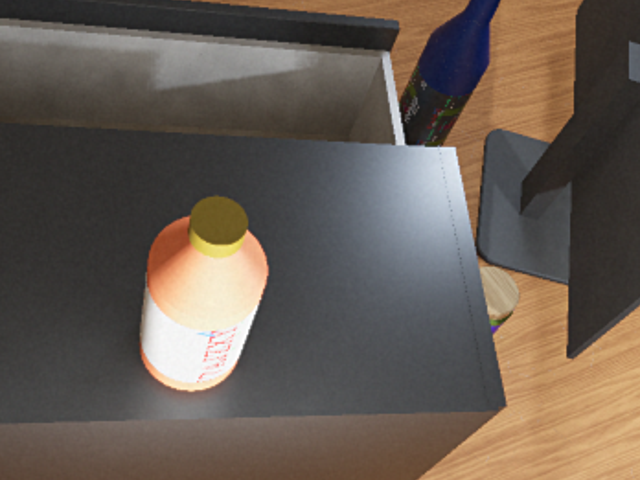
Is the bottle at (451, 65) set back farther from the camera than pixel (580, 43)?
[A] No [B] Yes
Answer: A
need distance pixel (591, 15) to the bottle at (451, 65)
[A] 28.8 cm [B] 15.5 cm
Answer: A
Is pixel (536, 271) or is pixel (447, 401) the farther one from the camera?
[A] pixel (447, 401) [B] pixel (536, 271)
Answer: B
